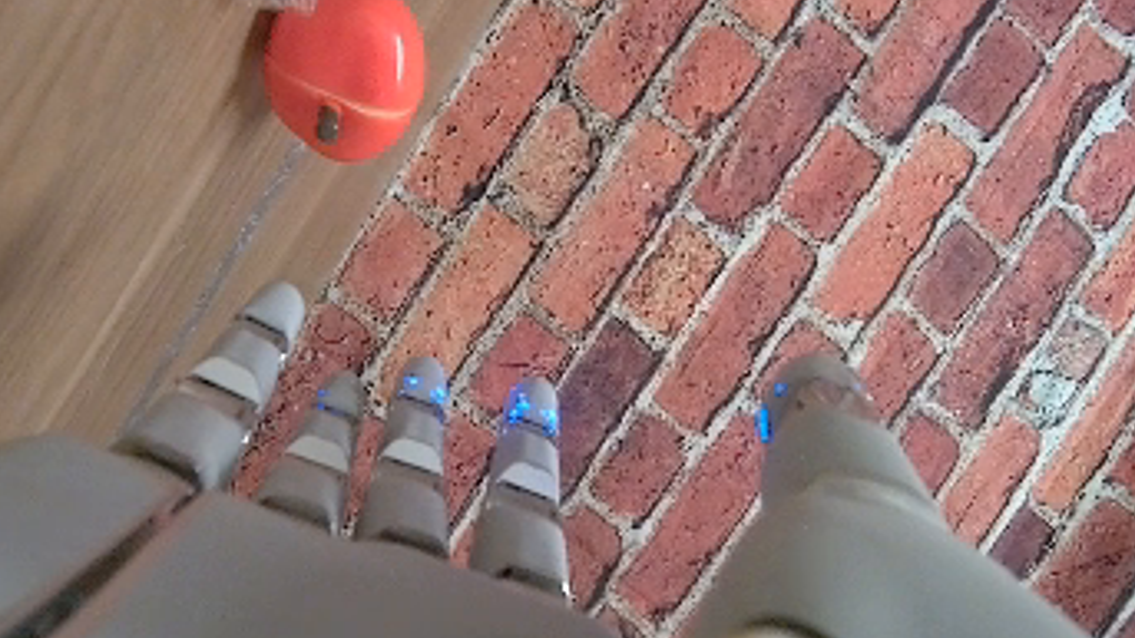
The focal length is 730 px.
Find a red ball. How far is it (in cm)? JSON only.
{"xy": [342, 47], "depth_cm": 24.6}
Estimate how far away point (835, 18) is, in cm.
63.0
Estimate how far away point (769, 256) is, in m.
0.640
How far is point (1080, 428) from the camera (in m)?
0.679
